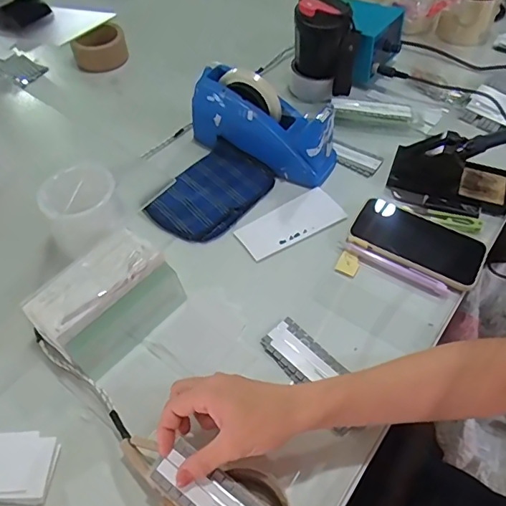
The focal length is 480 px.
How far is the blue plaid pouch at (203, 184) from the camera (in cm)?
65.5
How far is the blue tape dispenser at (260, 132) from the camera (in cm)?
67.1
